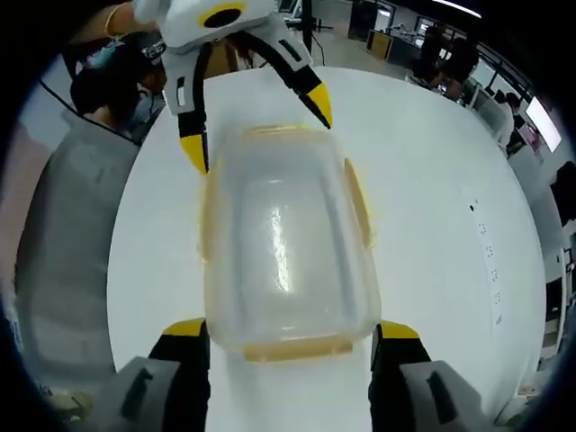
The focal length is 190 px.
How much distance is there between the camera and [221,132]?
10.17 inches

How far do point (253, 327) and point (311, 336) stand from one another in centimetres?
5.5

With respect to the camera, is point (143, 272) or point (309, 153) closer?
point (143, 272)

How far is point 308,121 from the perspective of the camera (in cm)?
26.6

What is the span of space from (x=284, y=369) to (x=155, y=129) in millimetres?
464

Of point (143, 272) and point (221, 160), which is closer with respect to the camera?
point (143, 272)

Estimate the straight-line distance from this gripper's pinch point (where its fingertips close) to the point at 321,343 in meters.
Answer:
0.060

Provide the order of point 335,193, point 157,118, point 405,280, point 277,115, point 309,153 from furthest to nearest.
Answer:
point 157,118, point 277,115, point 309,153, point 335,193, point 405,280

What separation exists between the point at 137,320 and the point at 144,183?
0.658 feet

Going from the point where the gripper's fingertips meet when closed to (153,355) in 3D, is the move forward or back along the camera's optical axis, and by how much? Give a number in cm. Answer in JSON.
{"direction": "back", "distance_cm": 7.1}

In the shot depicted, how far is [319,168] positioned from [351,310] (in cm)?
16.8

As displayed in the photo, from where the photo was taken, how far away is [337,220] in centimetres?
20.1

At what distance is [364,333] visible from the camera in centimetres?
15.6

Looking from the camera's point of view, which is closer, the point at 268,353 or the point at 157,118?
the point at 268,353

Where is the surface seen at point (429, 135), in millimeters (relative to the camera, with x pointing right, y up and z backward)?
(294, 199, -277)

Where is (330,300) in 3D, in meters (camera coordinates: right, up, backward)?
(0.040, -0.066, -0.170)

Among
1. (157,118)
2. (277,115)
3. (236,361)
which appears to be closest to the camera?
(236,361)

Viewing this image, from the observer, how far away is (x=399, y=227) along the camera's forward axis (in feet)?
0.650

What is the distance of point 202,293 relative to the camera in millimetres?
170

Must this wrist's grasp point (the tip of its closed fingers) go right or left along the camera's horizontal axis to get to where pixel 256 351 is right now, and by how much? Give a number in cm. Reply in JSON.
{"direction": "left", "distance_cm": 4.1}

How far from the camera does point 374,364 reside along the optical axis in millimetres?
73

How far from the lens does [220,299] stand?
0.554 feet

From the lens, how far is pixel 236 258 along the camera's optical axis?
18.4 centimetres

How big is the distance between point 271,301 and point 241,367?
0.249 ft

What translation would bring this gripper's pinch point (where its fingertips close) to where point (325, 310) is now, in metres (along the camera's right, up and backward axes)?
(0.023, -0.020, -0.038)

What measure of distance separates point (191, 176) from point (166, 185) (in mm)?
42

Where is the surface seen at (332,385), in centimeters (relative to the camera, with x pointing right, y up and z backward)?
(4.2, -15.1, -13.6)
